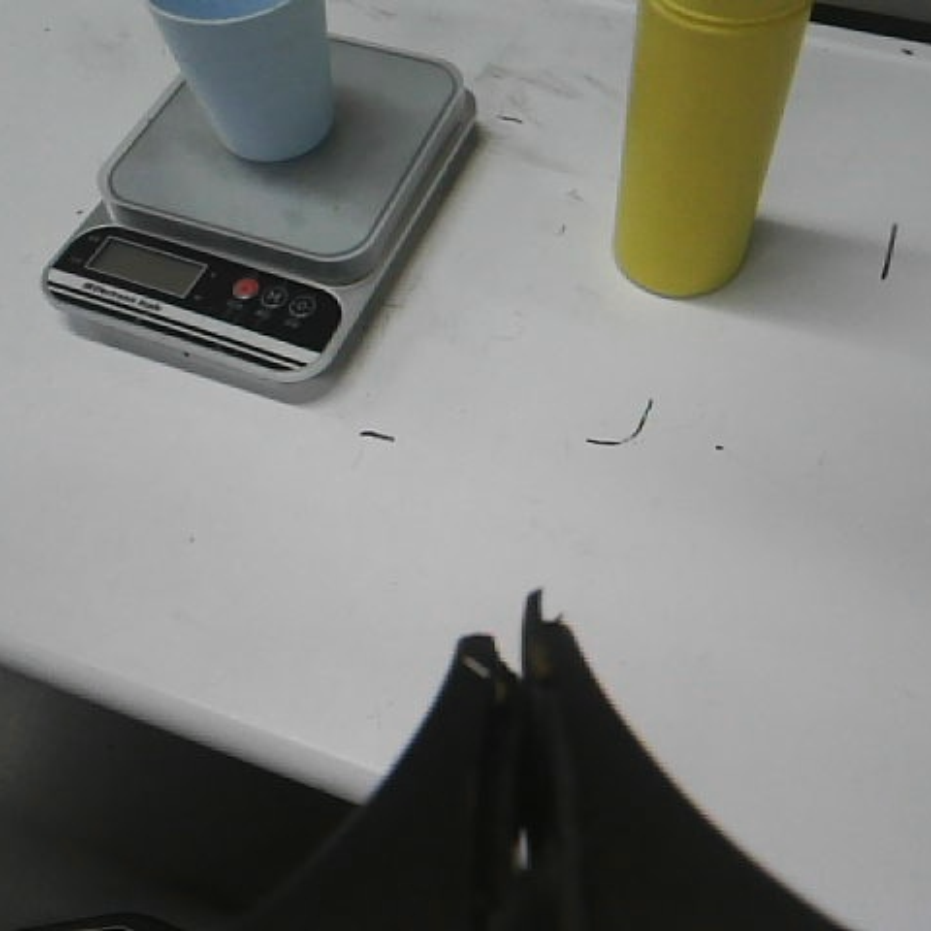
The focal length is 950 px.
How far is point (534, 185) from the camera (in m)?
0.50
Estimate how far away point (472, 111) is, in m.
0.50
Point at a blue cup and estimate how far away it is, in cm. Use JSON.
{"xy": [255, 57], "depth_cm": 39.5}
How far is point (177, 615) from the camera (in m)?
0.37
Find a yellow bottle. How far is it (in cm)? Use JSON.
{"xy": [714, 59], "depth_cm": 33.5}
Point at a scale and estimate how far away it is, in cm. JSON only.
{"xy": [216, 262], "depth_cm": 44.5}
